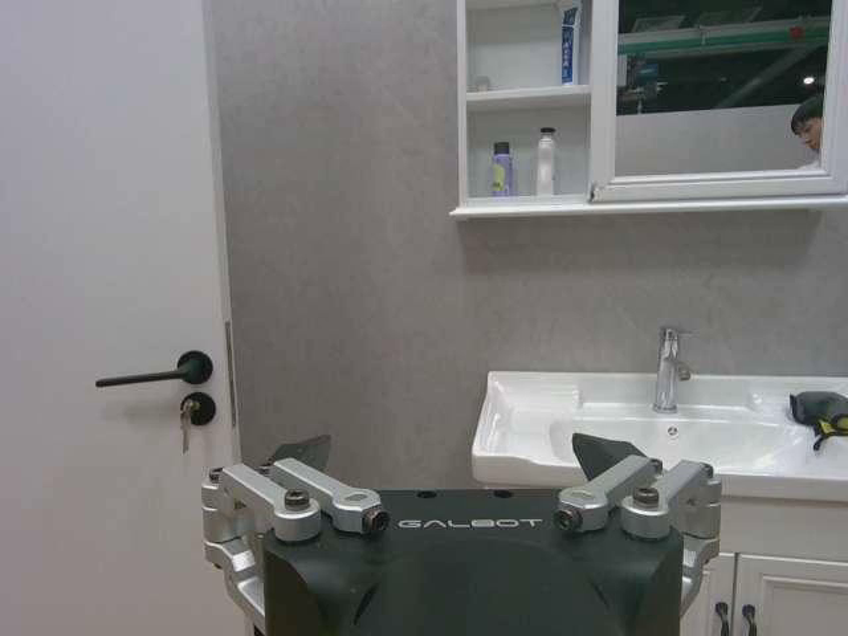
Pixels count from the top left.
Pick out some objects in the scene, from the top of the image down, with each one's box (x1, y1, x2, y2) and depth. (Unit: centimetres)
white door: [0, 0, 244, 636]; 71.3 cm
blue toothpaste tube: [558, 0, 582, 85]; 106.0 cm
white bottle: [537, 127, 555, 196]; 106.0 cm
purple bottle: [492, 142, 513, 197]; 107.3 cm
chrome faucet: [653, 326, 692, 413]; 105.9 cm
black door handle: [95, 351, 213, 387]; 72.2 cm
white ceramic sink: [472, 372, 848, 502]; 102.2 cm
metal key: [180, 399, 200, 454]; 72.9 cm
white door: [734, 555, 848, 636]; 73.7 cm

